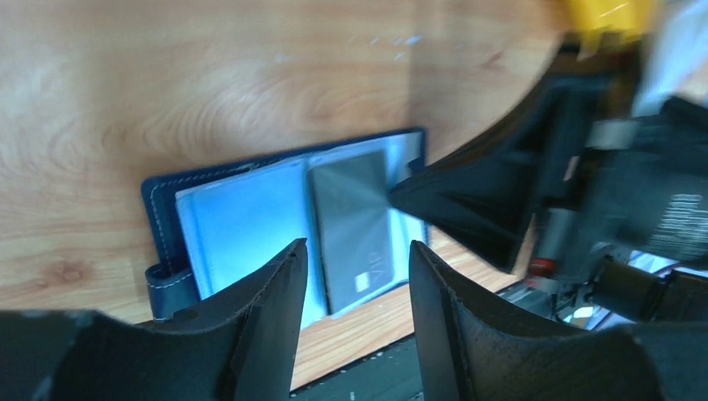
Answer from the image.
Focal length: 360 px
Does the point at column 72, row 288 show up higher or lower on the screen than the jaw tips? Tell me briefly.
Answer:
In the photo, the point at column 72, row 288 appears lower than the jaw tips.
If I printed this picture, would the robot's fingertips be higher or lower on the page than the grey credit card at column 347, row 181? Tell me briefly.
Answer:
In the picture, the robot's fingertips appear lower than the grey credit card at column 347, row 181.
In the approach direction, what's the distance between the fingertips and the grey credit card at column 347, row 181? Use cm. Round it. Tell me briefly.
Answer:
5 centimeters forward.
